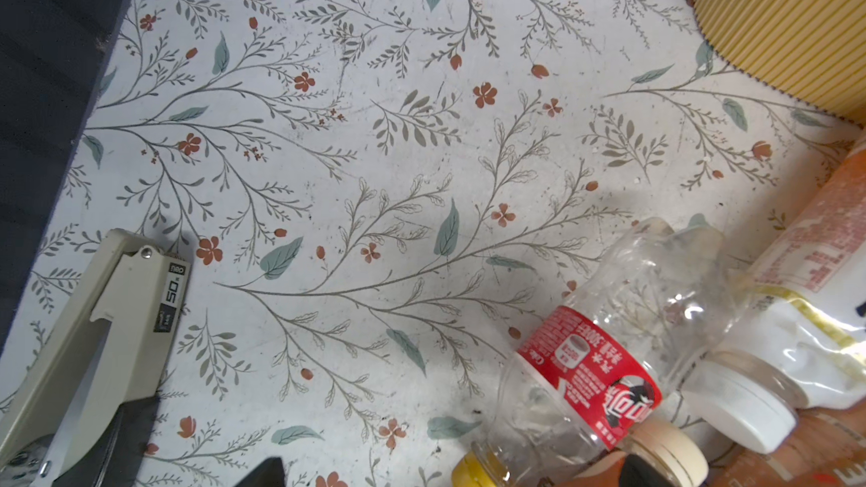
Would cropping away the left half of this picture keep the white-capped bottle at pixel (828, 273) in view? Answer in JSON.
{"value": "yes"}
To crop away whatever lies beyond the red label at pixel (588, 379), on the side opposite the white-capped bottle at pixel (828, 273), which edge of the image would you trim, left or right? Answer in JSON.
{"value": "left"}
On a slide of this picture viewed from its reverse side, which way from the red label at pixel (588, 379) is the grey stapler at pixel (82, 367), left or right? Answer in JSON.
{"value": "right"}
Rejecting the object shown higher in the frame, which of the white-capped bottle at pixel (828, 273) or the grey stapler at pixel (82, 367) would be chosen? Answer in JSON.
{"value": "the grey stapler"}
